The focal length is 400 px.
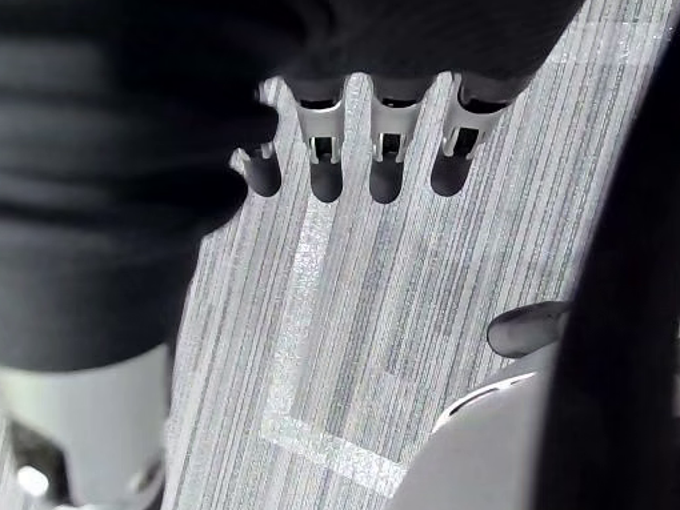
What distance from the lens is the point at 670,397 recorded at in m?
0.089

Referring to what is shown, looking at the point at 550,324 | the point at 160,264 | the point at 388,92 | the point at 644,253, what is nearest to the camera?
the point at 160,264

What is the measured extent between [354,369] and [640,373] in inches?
22.11

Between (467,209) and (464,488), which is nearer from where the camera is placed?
(464,488)

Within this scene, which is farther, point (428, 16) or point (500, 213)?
point (500, 213)

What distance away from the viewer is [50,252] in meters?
0.050

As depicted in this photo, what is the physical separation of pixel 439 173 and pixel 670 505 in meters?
0.120

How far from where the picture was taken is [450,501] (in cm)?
14.0

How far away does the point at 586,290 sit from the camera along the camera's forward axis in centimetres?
8.5

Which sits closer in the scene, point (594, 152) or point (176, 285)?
point (176, 285)

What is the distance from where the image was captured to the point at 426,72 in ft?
0.268

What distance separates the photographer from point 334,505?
0.621 m

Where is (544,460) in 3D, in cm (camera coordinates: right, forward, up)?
(4.3, 8.7, -4.3)

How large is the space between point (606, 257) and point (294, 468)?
2.219ft

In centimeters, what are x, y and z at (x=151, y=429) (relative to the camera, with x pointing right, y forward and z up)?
(-3.3, 6.9, -3.1)

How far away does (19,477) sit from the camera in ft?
0.203

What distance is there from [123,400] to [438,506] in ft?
0.396

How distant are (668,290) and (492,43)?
0.059 metres

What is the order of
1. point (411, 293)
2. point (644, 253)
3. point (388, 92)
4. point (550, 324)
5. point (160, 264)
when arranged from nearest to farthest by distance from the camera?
point (160, 264)
point (644, 253)
point (388, 92)
point (550, 324)
point (411, 293)

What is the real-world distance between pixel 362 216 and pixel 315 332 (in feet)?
0.661

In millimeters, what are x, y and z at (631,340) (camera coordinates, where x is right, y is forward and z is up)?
(57, 82, -17)

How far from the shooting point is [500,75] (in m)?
0.087

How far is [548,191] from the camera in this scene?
532mm
